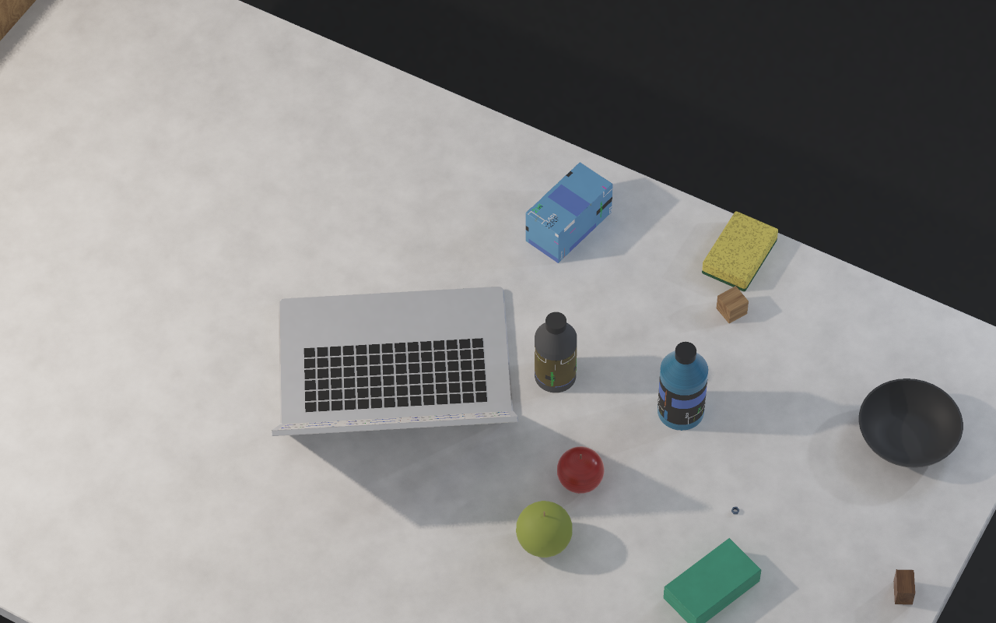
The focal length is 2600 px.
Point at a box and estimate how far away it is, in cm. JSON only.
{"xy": [569, 212], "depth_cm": 387.2}
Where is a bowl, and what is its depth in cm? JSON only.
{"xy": [910, 423], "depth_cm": 373.3}
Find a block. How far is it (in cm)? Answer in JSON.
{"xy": [732, 304], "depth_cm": 382.0}
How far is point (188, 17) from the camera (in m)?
4.198
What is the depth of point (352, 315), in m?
3.843
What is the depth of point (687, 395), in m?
3.661
